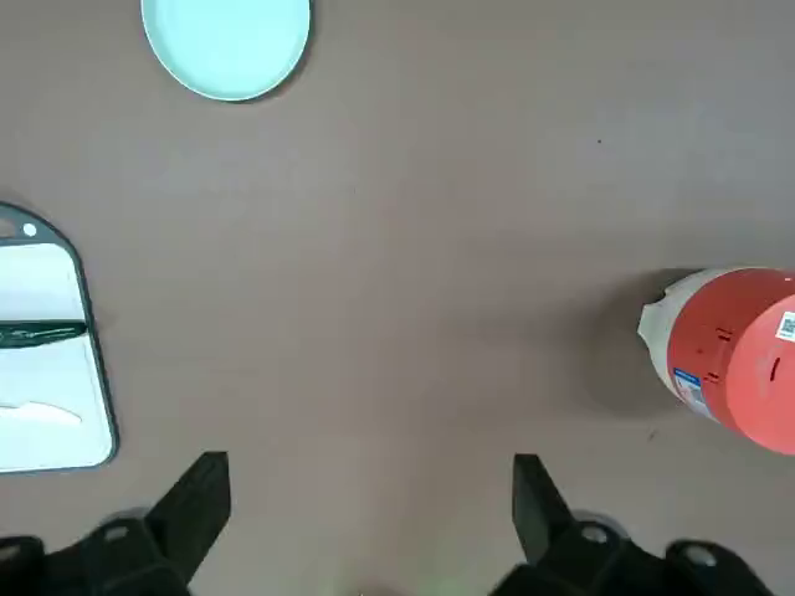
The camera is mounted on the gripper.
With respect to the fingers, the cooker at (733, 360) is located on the right.
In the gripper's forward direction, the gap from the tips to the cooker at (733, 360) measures 29.5 centimetres.
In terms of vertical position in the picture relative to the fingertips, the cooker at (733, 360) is further up.
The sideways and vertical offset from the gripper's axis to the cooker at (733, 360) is 31.6 centimetres right and 3.9 centimetres down.
